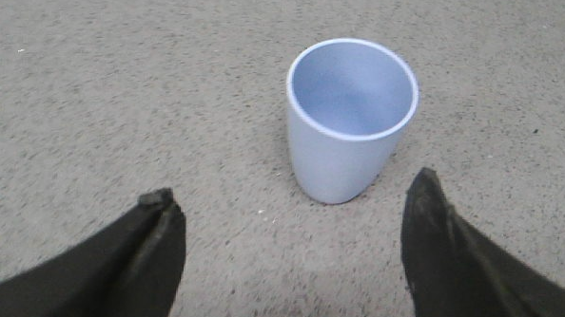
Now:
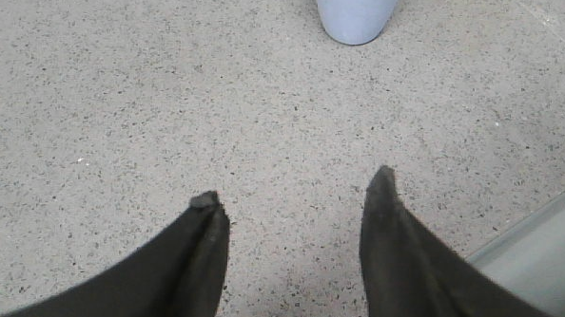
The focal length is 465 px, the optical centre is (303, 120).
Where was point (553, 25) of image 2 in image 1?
out of view
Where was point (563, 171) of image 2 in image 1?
out of view
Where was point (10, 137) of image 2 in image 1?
[203, 163]
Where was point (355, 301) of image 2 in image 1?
out of view
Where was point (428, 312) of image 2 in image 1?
on the gripper
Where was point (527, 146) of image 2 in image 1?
out of view
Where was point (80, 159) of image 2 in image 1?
[261, 211]
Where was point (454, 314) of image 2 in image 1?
on the gripper
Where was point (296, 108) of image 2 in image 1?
hidden
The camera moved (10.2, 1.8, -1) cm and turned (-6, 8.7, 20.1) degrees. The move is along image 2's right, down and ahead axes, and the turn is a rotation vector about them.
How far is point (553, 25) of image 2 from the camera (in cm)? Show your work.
In image 1: out of view, so can't triangulate
Depth ≈ 41.3 cm
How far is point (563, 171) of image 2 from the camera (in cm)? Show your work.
In image 1: out of view, so can't triangulate
Depth ≈ 33.9 cm
